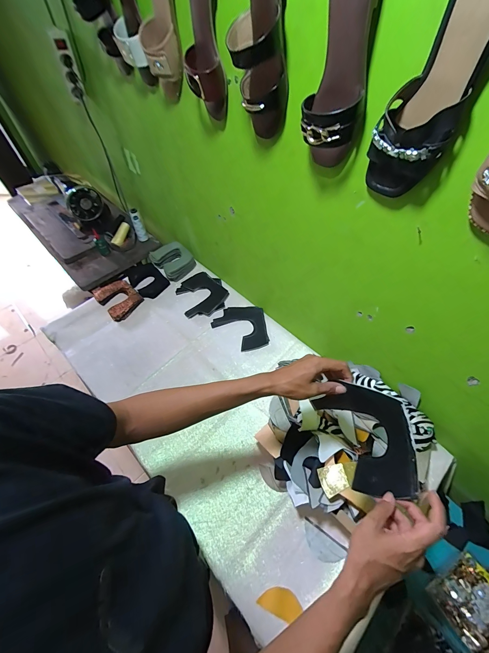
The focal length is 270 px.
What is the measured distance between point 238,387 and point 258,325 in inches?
21.19

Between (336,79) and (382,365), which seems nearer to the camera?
(336,79)

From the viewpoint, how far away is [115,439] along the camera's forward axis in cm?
40.4

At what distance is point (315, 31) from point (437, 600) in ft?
3.77

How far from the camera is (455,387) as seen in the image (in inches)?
22.84

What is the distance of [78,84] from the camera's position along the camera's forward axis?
890 millimetres

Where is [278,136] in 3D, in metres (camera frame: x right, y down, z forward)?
(0.066, -0.369, 0.526)

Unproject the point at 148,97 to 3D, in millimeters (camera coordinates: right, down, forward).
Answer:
(-263, -623, 735)

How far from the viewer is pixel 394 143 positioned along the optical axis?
0.35 metres

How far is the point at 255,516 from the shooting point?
65.2 cm

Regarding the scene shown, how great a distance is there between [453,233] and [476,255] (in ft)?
0.15

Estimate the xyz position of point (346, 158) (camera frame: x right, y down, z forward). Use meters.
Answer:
(0.172, -0.284, 0.456)

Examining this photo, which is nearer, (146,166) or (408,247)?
(408,247)

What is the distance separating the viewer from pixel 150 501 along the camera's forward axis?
1.441 feet

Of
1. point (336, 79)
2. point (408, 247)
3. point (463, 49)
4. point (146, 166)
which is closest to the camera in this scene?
point (463, 49)

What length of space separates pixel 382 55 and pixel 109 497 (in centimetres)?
63.1

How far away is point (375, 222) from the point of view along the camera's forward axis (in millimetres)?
498

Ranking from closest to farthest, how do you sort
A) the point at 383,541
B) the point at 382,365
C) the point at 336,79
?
the point at 383,541, the point at 336,79, the point at 382,365

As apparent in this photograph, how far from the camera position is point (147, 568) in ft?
0.93

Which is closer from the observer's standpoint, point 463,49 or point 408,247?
point 463,49

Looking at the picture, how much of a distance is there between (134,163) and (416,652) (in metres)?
1.59

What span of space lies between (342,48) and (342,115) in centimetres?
7.5

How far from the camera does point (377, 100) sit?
38.9 centimetres
